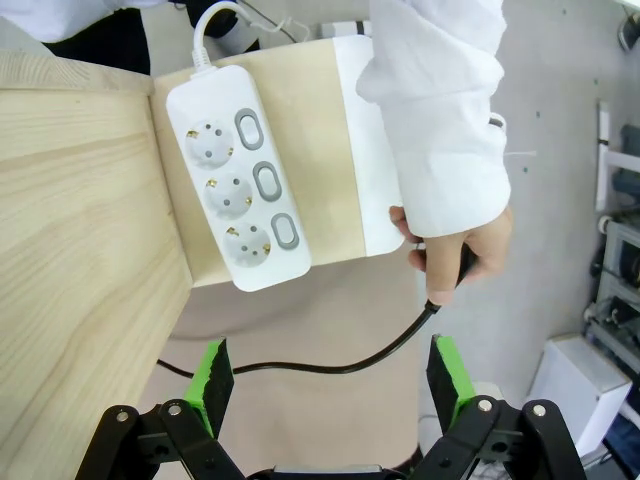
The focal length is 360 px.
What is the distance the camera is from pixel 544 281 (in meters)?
1.49

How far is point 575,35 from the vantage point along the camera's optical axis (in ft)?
3.64

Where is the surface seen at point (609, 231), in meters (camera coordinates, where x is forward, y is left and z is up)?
(1.339, -1.374, 0.078)

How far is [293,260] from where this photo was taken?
0.959 ft

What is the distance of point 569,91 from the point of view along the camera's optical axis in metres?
1.20

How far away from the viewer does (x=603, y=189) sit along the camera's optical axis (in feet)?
4.37

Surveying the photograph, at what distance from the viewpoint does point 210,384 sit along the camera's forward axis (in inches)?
4.25

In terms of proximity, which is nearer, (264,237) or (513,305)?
(264,237)

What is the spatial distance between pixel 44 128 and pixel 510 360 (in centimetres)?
196.3

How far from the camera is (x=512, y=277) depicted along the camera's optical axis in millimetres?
1464

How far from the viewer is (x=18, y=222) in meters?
0.11

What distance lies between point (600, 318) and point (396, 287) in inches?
68.15

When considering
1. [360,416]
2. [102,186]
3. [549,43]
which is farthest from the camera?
[549,43]

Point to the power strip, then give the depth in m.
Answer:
(238,191), 0.271 m

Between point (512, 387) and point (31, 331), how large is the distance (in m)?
2.10

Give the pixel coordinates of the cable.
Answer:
(341, 369)

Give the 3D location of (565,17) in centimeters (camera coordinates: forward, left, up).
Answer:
(108.1, -106.2, 99.9)

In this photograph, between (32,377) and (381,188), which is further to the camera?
(381,188)
